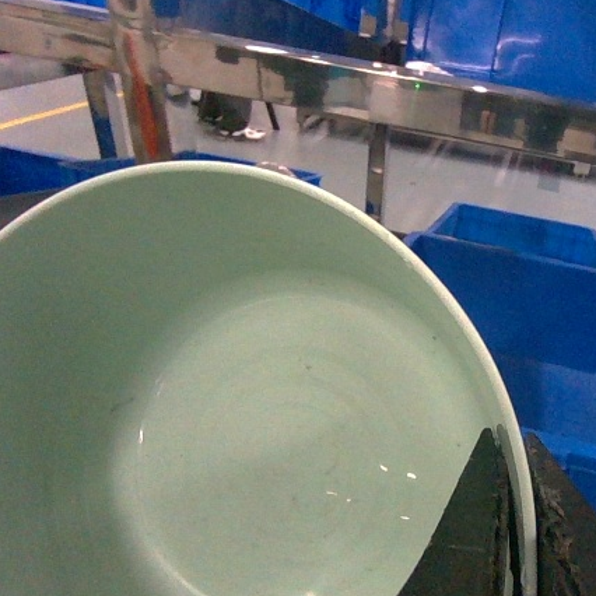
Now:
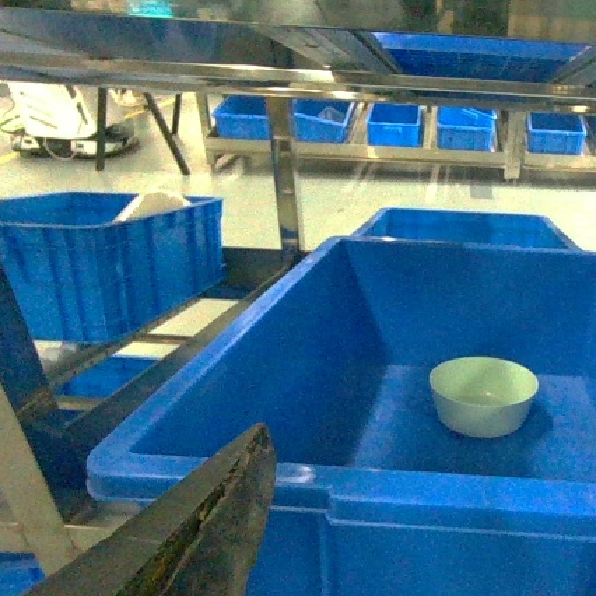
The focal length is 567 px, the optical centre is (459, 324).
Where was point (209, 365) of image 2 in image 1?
hidden
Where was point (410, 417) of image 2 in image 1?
hidden
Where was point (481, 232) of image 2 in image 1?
[538, 236]
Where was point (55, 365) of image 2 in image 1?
hidden
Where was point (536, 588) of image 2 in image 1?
hidden
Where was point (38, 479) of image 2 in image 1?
hidden
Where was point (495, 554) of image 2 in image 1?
hidden
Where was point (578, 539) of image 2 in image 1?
hidden
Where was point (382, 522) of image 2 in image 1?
hidden
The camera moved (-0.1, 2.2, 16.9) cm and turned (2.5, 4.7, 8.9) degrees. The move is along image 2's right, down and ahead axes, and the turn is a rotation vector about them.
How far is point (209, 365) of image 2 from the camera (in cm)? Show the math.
Match in image 1: hidden, so can't triangulate
Depth by eye ≈ 33.5 cm
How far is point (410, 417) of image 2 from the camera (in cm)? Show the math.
Match in image 1: hidden, so can't triangulate
Depth by eye ≈ 61.7 cm
